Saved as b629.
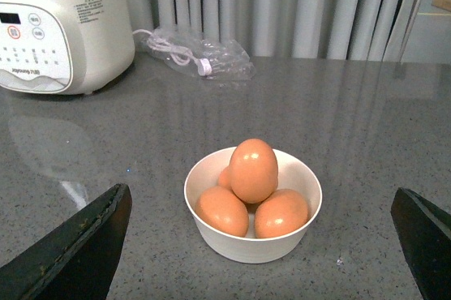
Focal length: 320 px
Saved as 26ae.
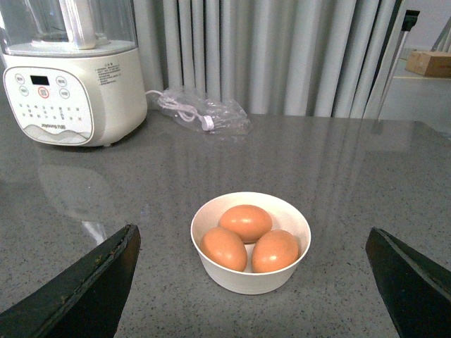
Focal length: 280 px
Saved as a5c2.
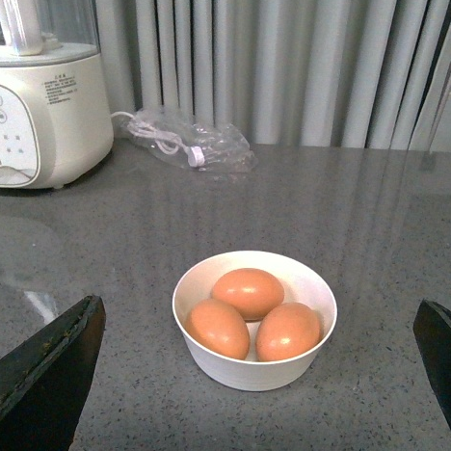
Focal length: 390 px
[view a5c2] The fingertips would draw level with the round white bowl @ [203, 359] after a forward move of 101 millimetres.
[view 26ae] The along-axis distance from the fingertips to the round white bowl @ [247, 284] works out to 89 millimetres.
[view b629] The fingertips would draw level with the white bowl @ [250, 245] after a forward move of 88 millimetres.
